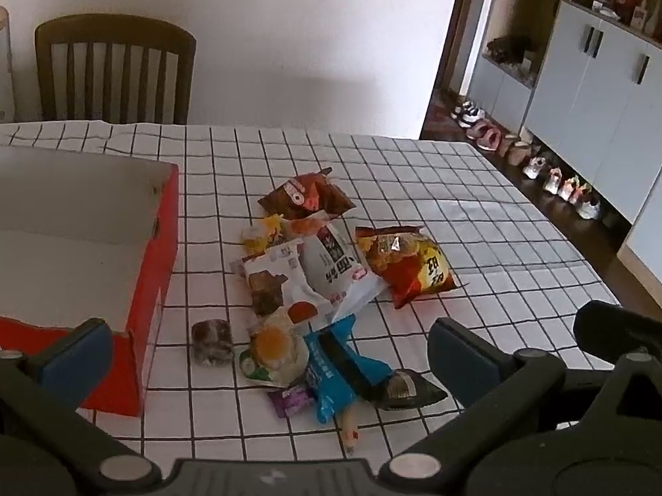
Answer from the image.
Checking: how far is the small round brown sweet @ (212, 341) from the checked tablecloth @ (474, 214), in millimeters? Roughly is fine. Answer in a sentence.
I'd say 429 millimetres.
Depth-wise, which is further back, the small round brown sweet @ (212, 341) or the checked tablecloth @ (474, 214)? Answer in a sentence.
That would be the checked tablecloth.
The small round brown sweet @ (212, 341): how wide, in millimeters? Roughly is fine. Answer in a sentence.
It's about 34 millimetres across.
